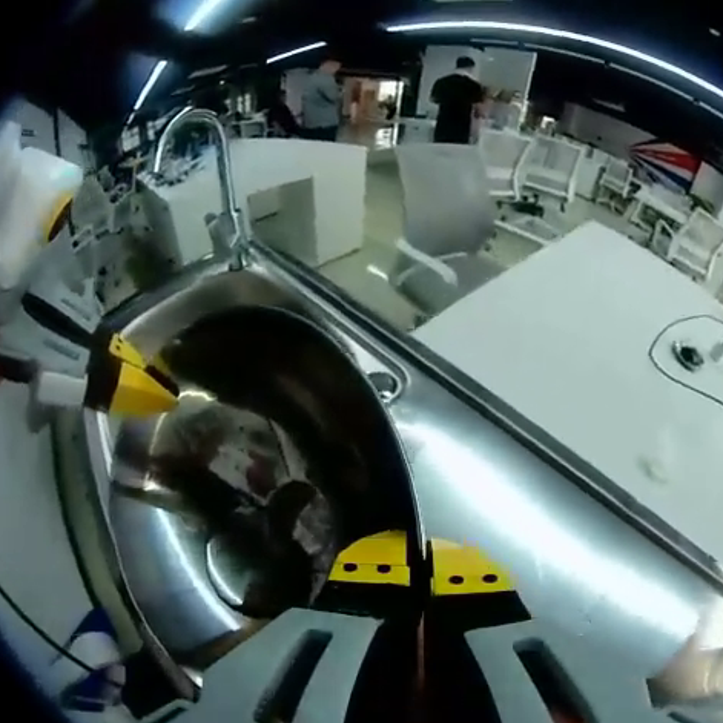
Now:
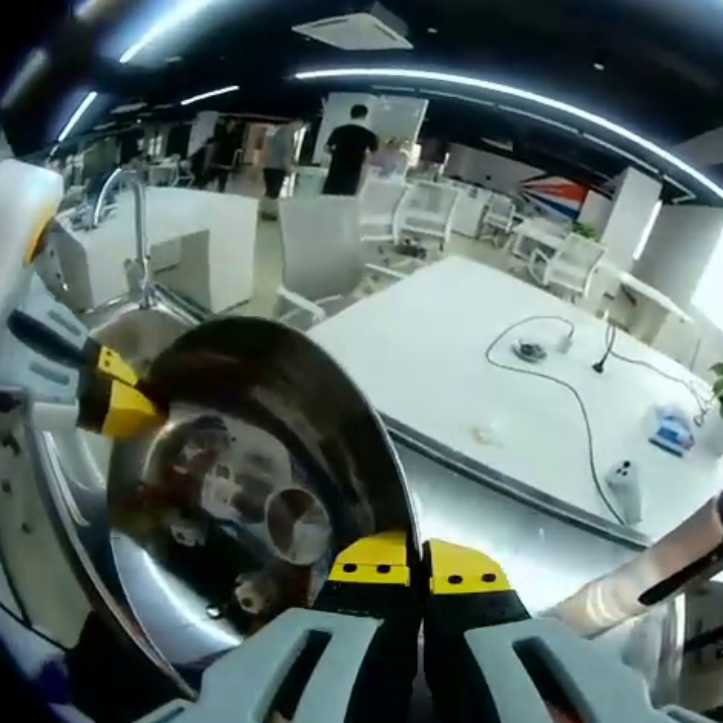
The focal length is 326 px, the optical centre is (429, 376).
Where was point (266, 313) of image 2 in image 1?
[376, 266]
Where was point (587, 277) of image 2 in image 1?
[710, 259]
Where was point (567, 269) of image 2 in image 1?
[691, 248]
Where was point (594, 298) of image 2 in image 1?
[715, 282]
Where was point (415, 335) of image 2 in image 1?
[575, 322]
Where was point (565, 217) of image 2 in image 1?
[678, 186]
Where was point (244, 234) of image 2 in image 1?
[352, 182]
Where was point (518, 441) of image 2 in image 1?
[683, 477]
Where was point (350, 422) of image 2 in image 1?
moved
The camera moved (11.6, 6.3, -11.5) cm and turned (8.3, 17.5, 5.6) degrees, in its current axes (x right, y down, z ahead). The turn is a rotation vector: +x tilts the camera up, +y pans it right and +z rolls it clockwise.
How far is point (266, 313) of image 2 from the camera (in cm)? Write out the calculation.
Match in image 1: (376, 266)
Lens distortion: too large to triangulate
Depth by eye ≈ 201.8 cm
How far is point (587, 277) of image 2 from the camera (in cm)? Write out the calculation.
Match in image 1: (710, 259)
Lens distortion: too large to triangulate
Depth by eye ≈ 269.5 cm
